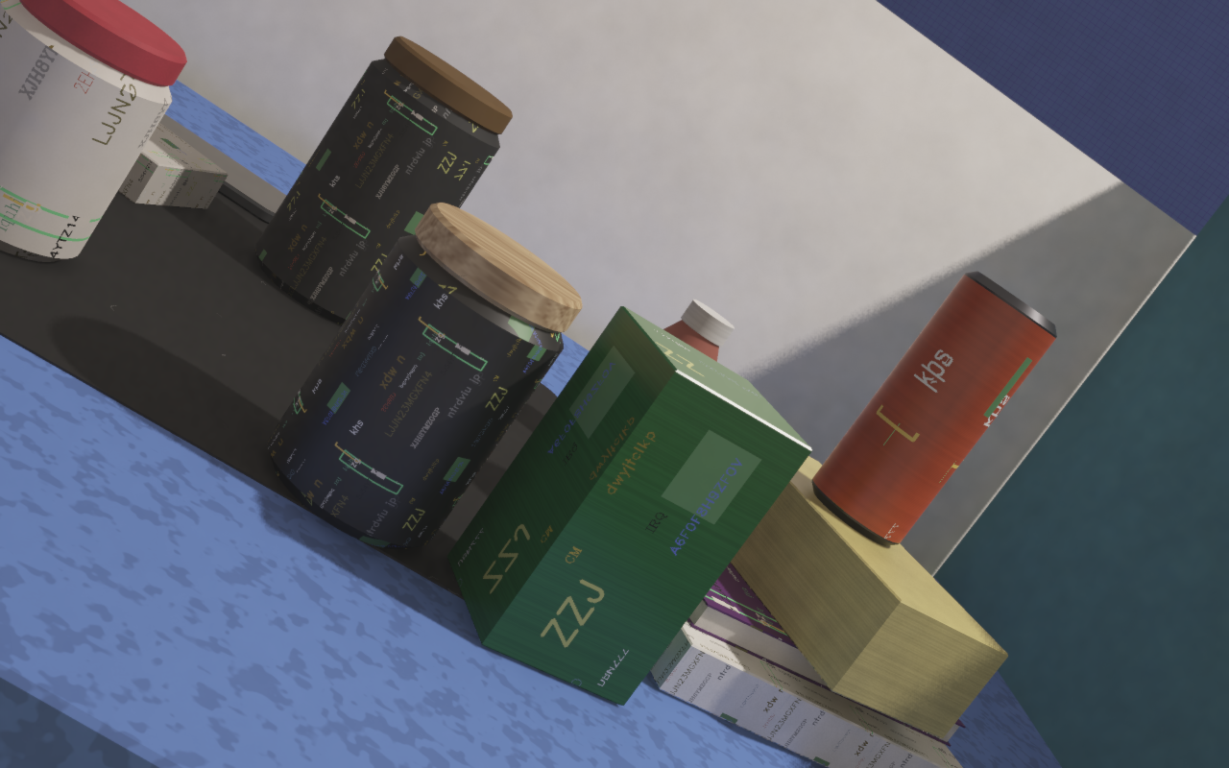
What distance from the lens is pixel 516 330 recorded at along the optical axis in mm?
558

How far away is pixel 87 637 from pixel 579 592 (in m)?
0.206

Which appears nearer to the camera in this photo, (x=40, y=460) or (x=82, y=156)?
(x=40, y=460)

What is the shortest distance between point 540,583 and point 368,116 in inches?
13.39

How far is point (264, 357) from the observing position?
70.1 cm

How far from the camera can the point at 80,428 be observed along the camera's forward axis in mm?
517

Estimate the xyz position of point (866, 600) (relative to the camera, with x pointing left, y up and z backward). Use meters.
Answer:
(-0.111, -0.095, -0.654)

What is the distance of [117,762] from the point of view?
0.379 m

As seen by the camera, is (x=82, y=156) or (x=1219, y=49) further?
(x=1219, y=49)

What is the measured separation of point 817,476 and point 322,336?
271 mm

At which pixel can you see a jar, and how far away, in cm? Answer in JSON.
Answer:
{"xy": [422, 380], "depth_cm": 55.7}

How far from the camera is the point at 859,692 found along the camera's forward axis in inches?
25.78

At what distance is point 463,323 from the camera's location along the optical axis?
0.552m

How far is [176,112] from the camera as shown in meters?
1.051

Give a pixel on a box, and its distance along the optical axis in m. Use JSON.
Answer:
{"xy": [622, 509], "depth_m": 0.557}

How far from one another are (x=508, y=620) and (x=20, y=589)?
200 mm

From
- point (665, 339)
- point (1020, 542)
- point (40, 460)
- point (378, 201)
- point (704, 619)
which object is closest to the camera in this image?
point (40, 460)

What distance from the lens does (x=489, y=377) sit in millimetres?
562

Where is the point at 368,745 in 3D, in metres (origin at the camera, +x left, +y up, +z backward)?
(0.075, -0.109, -0.449)
